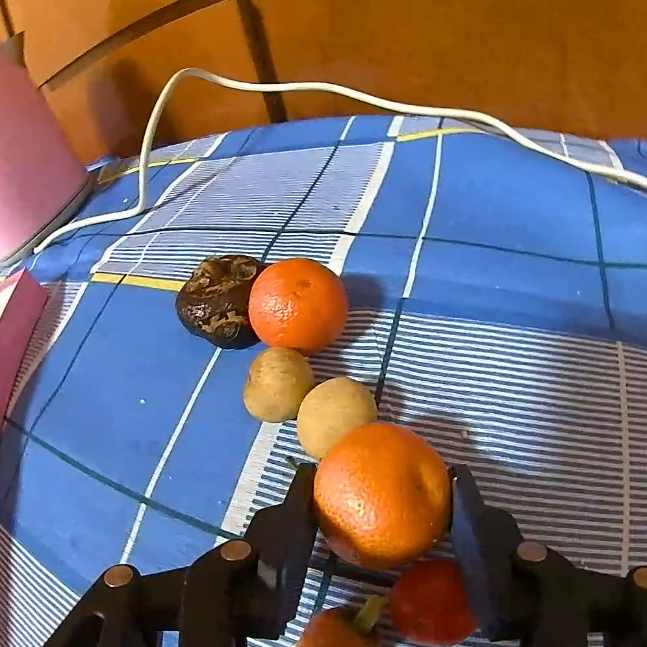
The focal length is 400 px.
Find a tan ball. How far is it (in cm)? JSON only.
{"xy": [338, 406], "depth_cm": 12.4}
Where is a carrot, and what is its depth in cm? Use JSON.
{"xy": [338, 646], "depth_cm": 8.2}
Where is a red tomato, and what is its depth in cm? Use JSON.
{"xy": [429, 608], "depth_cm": 8.8}
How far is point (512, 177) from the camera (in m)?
0.205
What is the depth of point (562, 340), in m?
0.152
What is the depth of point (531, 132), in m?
0.267
